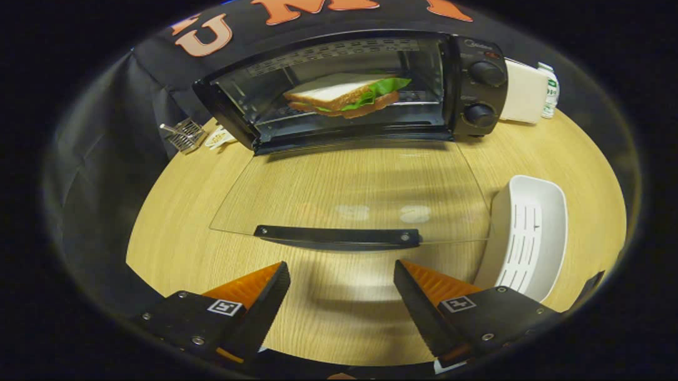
measured depth of the door handle seen at column 338, row 237 = 0.186 m
distance from camera to the toaster oven seen at column 479, row 94 = 0.147 m
3D distance between the door handle seen at column 338, row 237 and the toaster oven seen at column 479, row 94 = 0.219 m
the wooden table seen at column 335, row 320 z-depth = 0.149 m
lens-to-spot at column 433, row 278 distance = 0.106 m
the spot at column 394, row 130 observed depth = 0.235 m
sensor-to-spot at column 293, row 253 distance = 0.202 m
deeper object, the spot at column 175, row 195 vs the spot at column 490, row 149 = the spot at column 175, row 195
